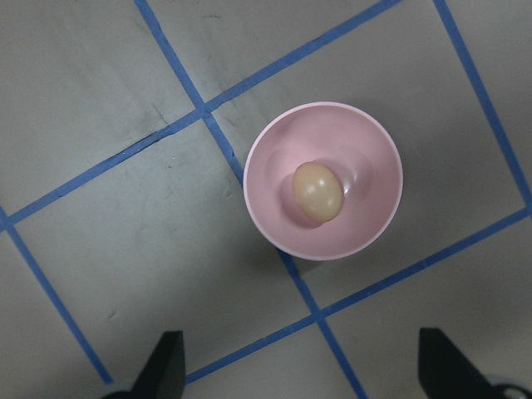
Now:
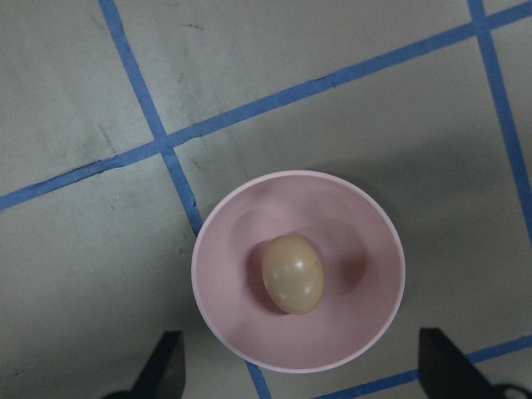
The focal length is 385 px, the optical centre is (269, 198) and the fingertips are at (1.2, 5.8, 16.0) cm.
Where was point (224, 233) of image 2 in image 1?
[262, 169]
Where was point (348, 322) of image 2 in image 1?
[365, 219]
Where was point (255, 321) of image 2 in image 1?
[294, 231]
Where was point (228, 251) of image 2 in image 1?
[266, 184]
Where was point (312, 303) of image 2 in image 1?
[336, 211]
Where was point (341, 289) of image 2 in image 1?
[356, 200]
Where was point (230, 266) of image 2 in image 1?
[269, 196]
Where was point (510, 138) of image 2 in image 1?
[467, 62]
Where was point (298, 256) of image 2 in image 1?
[319, 176]
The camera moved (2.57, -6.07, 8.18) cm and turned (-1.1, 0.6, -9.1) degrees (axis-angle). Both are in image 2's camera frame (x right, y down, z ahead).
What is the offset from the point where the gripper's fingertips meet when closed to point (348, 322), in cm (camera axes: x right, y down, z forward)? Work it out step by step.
In image 1: (365, 219)
Lens distortion: small
Without the rotation = (365, 219) rotated by (1.1, -0.6, 9.1) degrees = (357, 226)
Parallax in y = 226 - 322 = -96 px
Pixels from centre = 226 - 198 = 28 px
Depth = (focal length × move down - pixels from centre × move ahead) / parallax = (385 × (-6.07) - 28 × 8.18) / (-96) = (-2336.95 - 229.04) / (-96) = -2565.99 / (-96) = 26.7 cm
Right of the camera = (x - centre x) × depth / focal length = (348 - 269) × 26.7 / 385 = 5.5 cm
Down from the camera = (y - centre y) × depth / focal length = (322 - 198) × 26.7 / 385 = 8.6 cm
From the fingertips = (right, down, depth) - fingertips = (5.5, 8.6, 26.7) - (1.2, 5.8, 16.0) = (4.3, 2.8, 10.7) cm
Between the fingers? no
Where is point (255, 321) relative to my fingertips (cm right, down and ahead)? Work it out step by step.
In image 1: (294, 231)
Lens distortion: small
Without the rotation = (294, 231) rotated by (1.1, -0.6, 9.1) degrees = (285, 227)
Parallax in y = 227 - 321 = -94 px
Pixels from centre = 227 - 198 = 29 px
Depth = (focal length × move down - pixels from centre × move ahead) / parallax = (385 × (-6.07) - 29 × 8.18) / (-94) = (-2336.95 - 237.22) / (-94) = -2574.17 / (-94) = 27.4 cm
Right of the camera = (x - centre x) × depth / focal length = (255 - 269) × 27.4 / 385 = -1.0 cm
Down from the camera = (y - centre y) × depth / focal length = (321 - 198) × 27.4 / 385 = 8.8 cm
From the fingertips = (right, down, depth) - fingertips = (-1.0, 8.8, 27.4) - (1.2, 5.8, 16.0) = (-2.2, 3.0, 11.4) cm
Between the fingers? no
